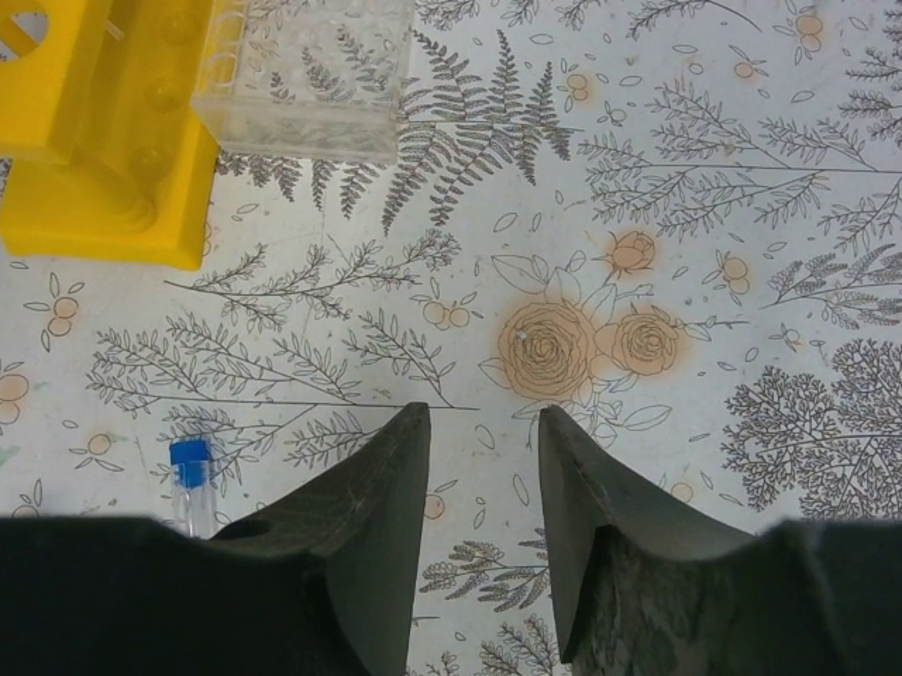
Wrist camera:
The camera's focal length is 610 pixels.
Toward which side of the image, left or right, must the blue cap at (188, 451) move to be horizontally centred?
Right
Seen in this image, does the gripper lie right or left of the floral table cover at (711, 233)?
Left
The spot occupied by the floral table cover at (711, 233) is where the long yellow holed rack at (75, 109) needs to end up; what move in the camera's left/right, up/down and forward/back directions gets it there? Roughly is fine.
214 millimetres to the right, 19 millimetres down, 92 millimetres forward
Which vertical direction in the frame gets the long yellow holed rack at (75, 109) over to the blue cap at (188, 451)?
Down
